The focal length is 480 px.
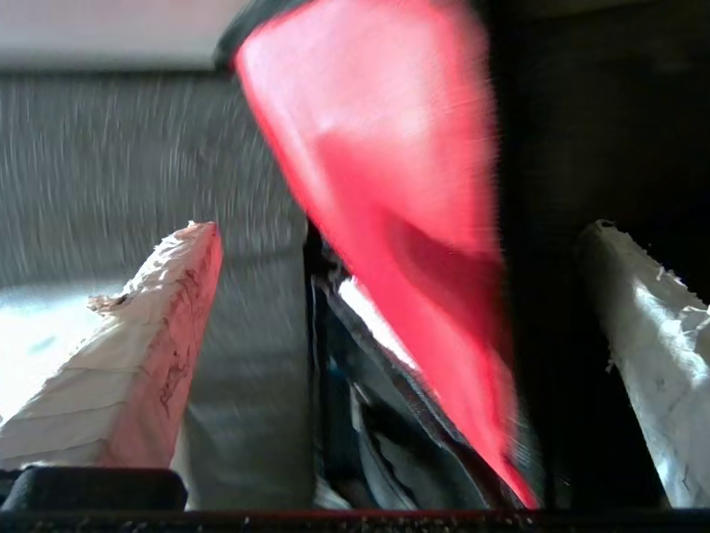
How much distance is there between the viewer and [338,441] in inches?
16.33

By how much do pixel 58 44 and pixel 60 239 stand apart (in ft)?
0.78

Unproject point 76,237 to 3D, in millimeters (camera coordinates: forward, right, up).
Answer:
(631, -366, 37)

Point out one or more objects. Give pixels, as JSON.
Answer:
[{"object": "red panel", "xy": [403, 221]}]

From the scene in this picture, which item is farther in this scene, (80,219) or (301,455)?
(301,455)

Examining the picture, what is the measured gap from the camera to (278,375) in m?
0.81

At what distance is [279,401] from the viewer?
0.83m

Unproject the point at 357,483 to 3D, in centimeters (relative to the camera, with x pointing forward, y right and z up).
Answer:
(40.0, 0.2, -18.3)

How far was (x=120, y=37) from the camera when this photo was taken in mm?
557

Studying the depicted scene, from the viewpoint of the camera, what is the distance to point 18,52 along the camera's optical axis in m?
0.56

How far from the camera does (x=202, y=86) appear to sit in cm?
62.5

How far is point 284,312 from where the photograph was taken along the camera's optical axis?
78.3cm

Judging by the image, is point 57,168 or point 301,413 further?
point 301,413

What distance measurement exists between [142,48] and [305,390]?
57.3 centimetres

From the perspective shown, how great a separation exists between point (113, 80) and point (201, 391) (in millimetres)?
470

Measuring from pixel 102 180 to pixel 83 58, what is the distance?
14.7 centimetres

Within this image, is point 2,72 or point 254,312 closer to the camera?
point 2,72

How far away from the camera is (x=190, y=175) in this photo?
65.0 cm
